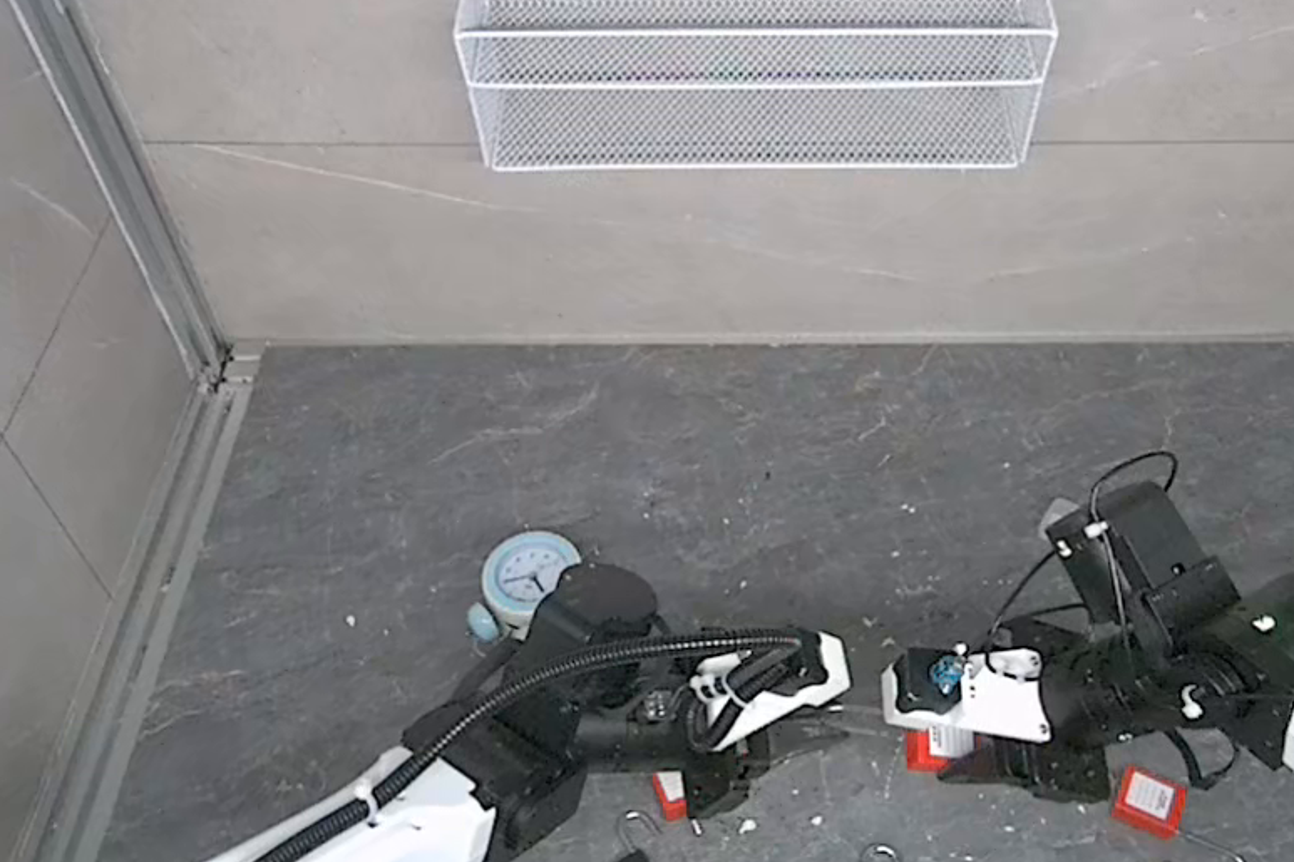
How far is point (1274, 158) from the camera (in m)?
1.107
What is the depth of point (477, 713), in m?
0.644
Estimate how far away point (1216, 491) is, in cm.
113.1
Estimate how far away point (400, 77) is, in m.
1.030
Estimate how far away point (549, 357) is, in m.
1.233
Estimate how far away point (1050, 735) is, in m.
0.692
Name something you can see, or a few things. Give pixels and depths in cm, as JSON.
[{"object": "white wire mesh basket", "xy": [638, 52], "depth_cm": 91.9}]
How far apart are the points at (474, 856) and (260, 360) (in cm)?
79.6
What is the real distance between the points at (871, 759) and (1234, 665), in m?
0.439
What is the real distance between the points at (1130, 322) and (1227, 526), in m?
0.258
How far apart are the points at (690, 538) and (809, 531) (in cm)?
10.7
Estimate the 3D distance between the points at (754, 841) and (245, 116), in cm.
74.7
